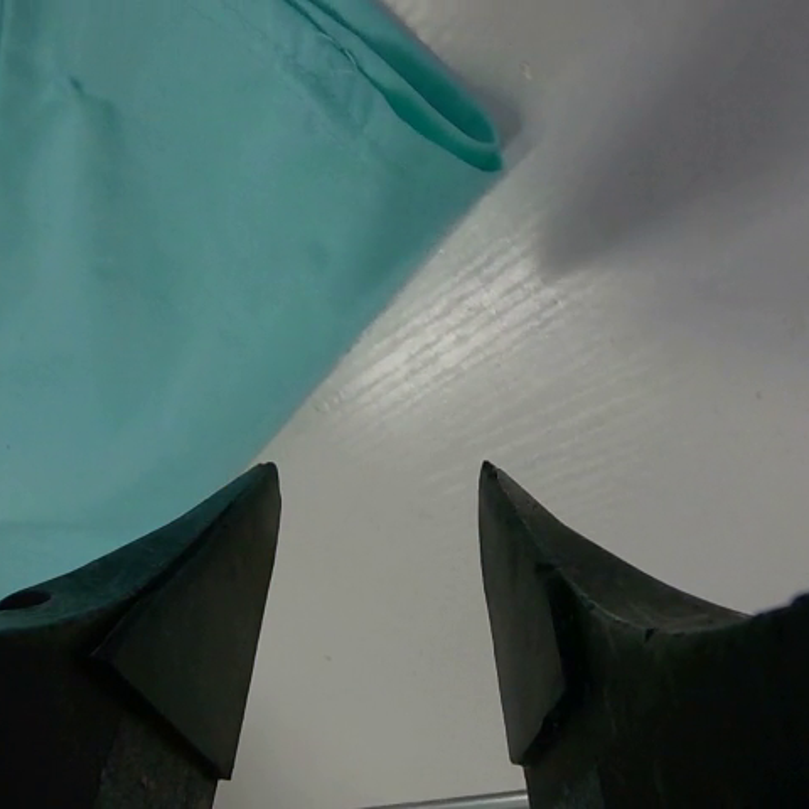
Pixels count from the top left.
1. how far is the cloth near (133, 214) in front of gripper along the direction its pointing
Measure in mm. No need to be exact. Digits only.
90
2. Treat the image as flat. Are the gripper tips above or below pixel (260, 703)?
above
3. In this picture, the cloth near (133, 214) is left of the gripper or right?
left
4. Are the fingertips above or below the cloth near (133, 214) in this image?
below
